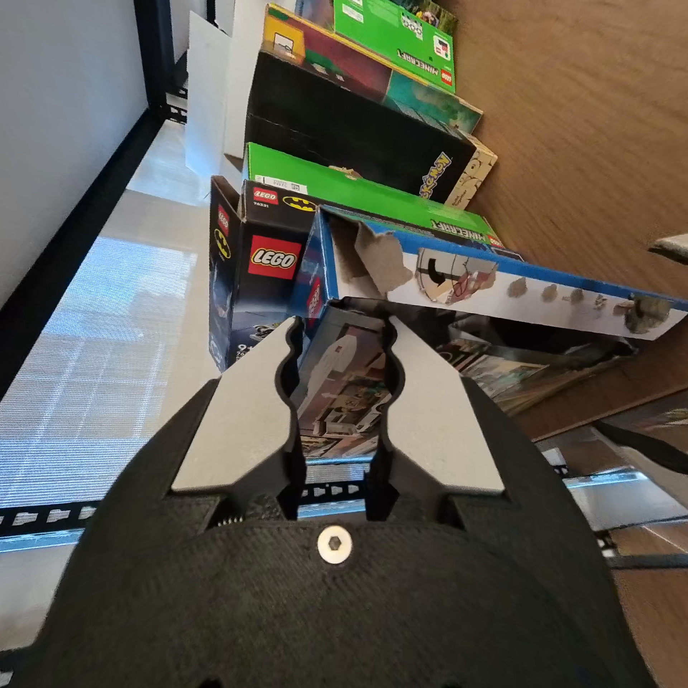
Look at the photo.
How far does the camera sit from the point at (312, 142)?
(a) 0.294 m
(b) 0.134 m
(a)
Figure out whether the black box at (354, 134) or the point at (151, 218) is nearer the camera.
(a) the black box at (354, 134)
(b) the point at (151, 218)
(a)
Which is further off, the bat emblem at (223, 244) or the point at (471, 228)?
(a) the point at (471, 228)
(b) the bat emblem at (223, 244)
(a)
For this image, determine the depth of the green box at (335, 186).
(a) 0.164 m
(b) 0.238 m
(b)
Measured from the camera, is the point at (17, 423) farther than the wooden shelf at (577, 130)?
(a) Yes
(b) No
(a)
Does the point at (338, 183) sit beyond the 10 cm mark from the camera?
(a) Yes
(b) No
(a)
